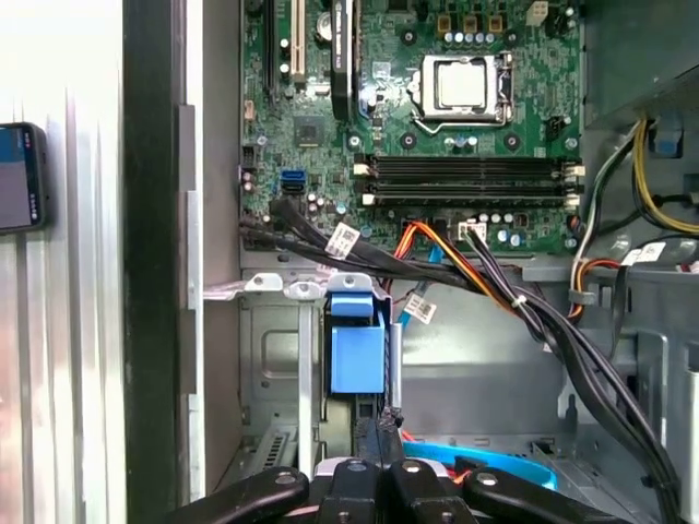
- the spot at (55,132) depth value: 32.4 centimeters.
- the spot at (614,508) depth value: 24.9 centimeters.
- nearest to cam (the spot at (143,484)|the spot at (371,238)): The spot at (143,484).
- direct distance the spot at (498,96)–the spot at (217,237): 21.7 centimeters.
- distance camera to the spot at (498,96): 30.6 centimeters.
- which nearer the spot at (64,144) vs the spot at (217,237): The spot at (217,237).
